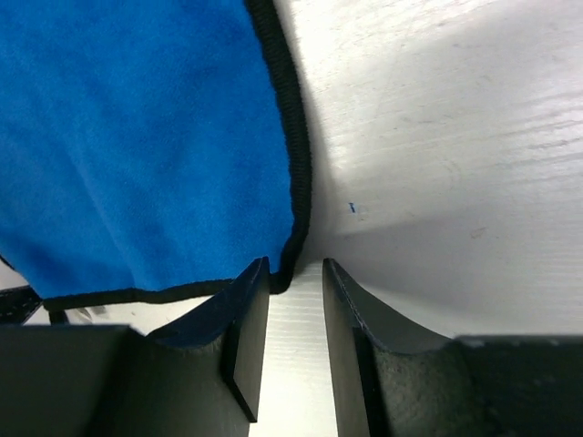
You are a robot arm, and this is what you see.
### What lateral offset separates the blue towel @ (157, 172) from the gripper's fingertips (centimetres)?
left by 6.4 centimetres

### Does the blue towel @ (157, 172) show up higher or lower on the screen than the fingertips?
higher

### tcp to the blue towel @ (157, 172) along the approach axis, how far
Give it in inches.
1.7 inches

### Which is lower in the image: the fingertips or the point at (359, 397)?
the point at (359, 397)

